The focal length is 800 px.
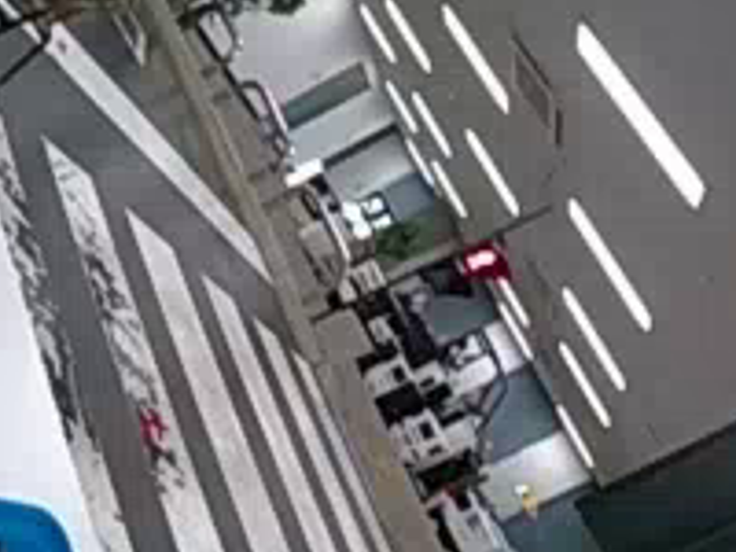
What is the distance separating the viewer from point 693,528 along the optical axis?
60.14 inches

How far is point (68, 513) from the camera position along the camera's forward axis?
1.934 feet

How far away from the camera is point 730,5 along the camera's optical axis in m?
3.49

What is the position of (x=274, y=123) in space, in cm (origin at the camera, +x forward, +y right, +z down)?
(815.2, -97.5, -154.8)

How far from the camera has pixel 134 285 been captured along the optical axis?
354.3cm

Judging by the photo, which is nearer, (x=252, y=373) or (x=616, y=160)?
(x=252, y=373)

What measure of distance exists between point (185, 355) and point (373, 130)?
5026 millimetres

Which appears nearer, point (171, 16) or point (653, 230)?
point (653, 230)

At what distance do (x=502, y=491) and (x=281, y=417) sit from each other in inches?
241.52

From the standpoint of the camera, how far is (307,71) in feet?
27.13

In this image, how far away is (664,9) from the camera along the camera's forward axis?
4.02 metres

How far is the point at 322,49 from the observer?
8202mm

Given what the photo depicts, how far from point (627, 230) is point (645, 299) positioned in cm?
69.4

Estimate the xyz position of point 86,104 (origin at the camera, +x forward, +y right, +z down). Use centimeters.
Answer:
(431.2, -155.7, -94.5)

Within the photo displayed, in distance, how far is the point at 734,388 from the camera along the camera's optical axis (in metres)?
5.49

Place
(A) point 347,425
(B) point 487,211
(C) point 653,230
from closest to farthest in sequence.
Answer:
1. (C) point 653,230
2. (A) point 347,425
3. (B) point 487,211

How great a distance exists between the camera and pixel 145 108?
588.5 cm

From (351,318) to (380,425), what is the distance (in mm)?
1171

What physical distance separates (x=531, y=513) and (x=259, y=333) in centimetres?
610.0

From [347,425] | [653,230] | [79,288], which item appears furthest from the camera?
[347,425]

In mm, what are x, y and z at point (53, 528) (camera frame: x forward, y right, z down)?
(427, -177, 142)

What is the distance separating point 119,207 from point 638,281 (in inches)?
164.37
